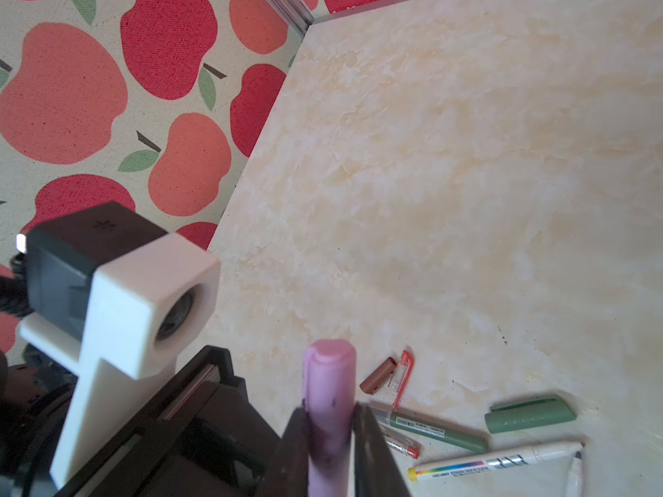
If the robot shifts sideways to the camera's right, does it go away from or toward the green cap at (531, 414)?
toward
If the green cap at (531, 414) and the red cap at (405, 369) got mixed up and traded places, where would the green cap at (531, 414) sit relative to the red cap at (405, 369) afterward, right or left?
left
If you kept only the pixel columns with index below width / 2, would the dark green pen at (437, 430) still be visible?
no
